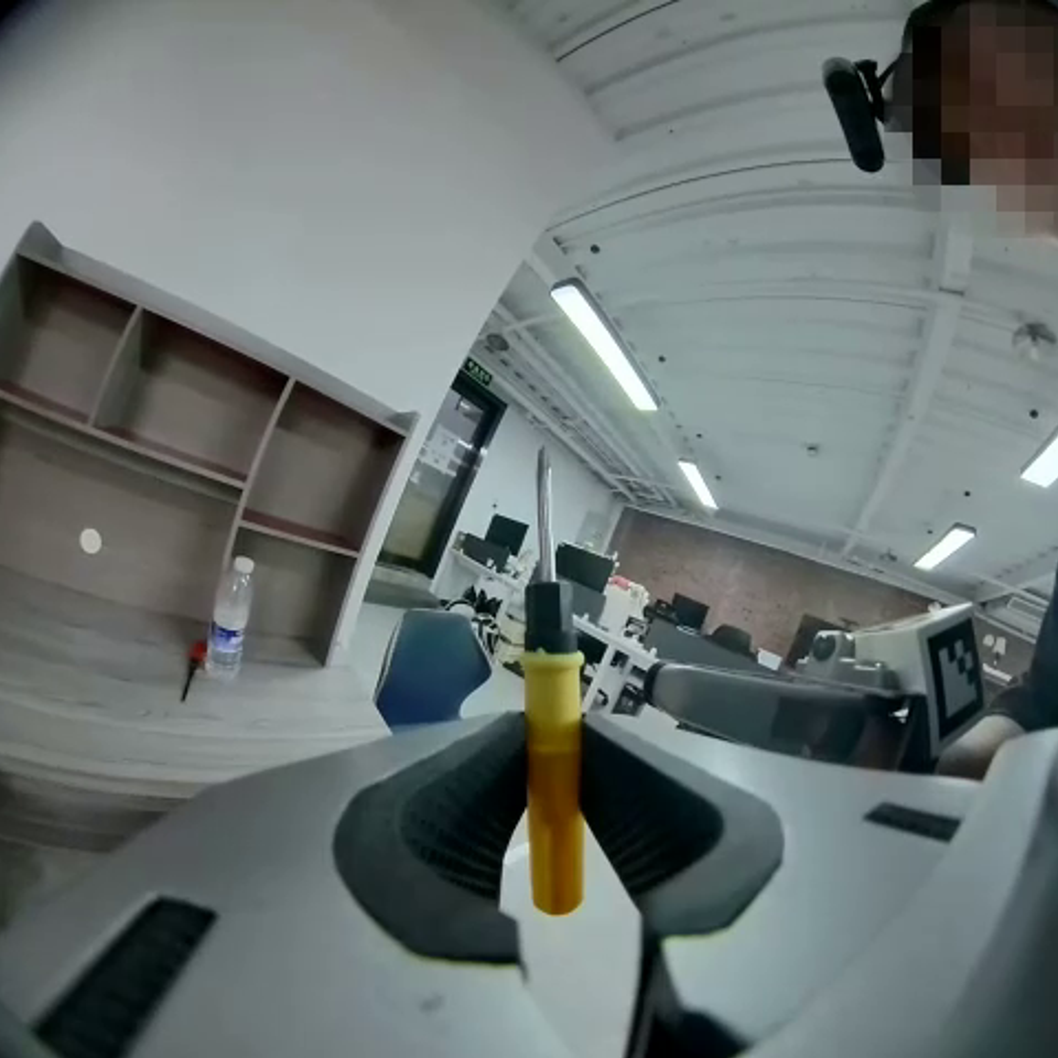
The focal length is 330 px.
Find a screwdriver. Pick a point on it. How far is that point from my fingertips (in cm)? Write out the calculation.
Where the fingertips would meet: at (575, 712), depth ~ 11.0 cm
Screwdriver: at (552, 763), depth ~ 10.4 cm
Ahead = object depth - fingertip depth = 10.4 - 11.0 = -0.6 cm
Right of the fingertips ~ -0.8 cm
Down from the fingertips ~ 1.7 cm
Distance = sqrt(ahead**2 + right**2 + down**2) = sqrt((-0.6)**2 + (-0.8)**2 + 1.7**2) = 2.0 cm
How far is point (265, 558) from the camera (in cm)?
59.4
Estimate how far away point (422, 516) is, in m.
3.49
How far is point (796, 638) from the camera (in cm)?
363.4
